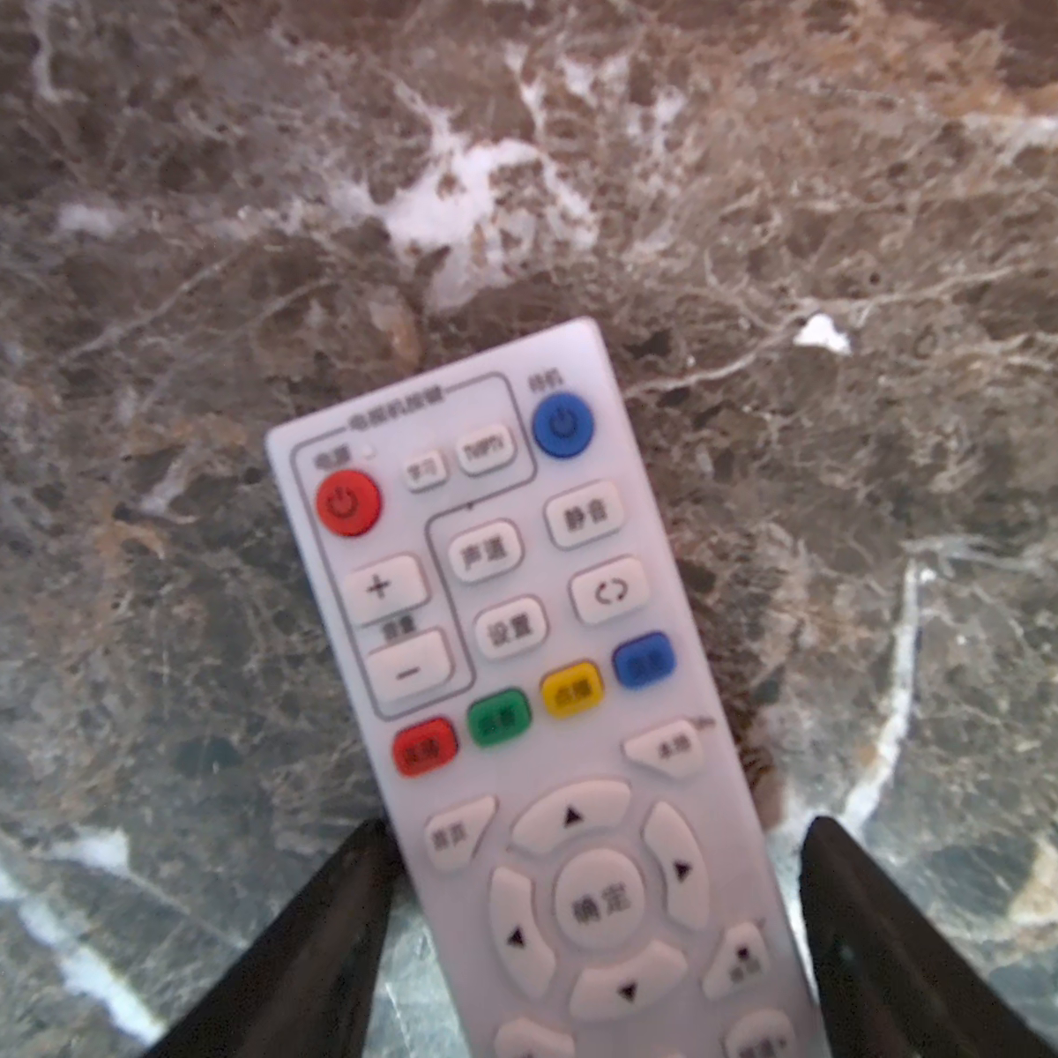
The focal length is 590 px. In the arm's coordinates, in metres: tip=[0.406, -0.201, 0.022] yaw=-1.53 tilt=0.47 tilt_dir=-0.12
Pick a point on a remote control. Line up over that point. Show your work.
Remote control: pixel (470, 501)
Going straight down, the gripper lands at: (585, 853)
Offset right in the image ~ -0.017 m
Offset up in the image ~ 0.052 m
Image right, in the arm's axes = (cos(yaw), sin(yaw)) = (cos(-1.53), sin(-1.53)) = (0.041, -0.999)
Image up, in the arm's axes = (-sin(yaw), cos(yaw)) = (0.999, 0.041)
Move = offset right * image right + offset up * image up = -0.017 * (0.041, -0.999) + 0.052 * (0.999, 0.041) = (0.051, 0.019) m
Goal = tip + move = (0.406, -0.201) + (0.051, 0.019) = (0.457, -0.182) m
Distance to move = sqrt(0.051**2 + 0.019**2) = 0.054 m
Already lined up (within 0.02 m)? 0.054 >= 0.02, so no
